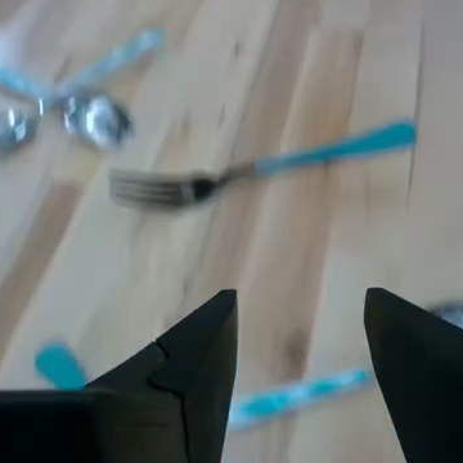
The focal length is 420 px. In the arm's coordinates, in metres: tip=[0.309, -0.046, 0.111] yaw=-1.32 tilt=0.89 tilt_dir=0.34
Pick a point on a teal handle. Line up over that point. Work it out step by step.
Teal handle: at (301, 394)
Spot straight below the gripper: (311, 391)
Gap right in the picture ~ -0.005 m
Gap up in the picture ~ -0.002 m
Picture right, in the arm's axes = (cos(yaw), sin(yaw)) = (cos(-1.32), sin(-1.32)) = (0.248, -0.969)
Picture up, in the arm's axes = (-sin(yaw), cos(yaw)) = (0.969, 0.248)
Move = gap right * picture right + gap up * picture up = -0.005 * (0.248, -0.969) + (-0.002) * (0.969, 0.248) = (-0.003, 0.004) m
Goal = tip + move = (0.309, -0.046) + (-0.003, 0.004) = (0.306, -0.042) m
Length of the move = sqrt((-0.003)**2 + 0.004**2) = 0.005 m
Lined up before moving (within 0.02 m)? 0.005 < 0.02, so yes
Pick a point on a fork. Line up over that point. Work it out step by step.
Fork: at (233, 176)
Spot straight below the gripper: (311, 391)
Gap right in the picture ~ -0.044 m
Gap up in the picture ~ 0.139 m
Picture right, in the arm's axes = (cos(yaw), sin(yaw)) = (cos(-1.32), sin(-1.32)) = (0.248, -0.969)
Picture up, in the arm's axes = (-sin(yaw), cos(yaw)) = (0.969, 0.248)
Move = gap right * picture right + gap up * picture up = -0.044 * (0.248, -0.969) + 0.139 * (0.969, 0.248) = (0.124, 0.077) m
Goal = tip + move = (0.309, -0.046) + (0.124, 0.077) = (0.433, 0.031) m
Length of the move = sqrt(0.124**2 + 0.077**2) = 0.146 m
Lined up before moving (within 0.02 m)? 0.146 >= 0.02, so no
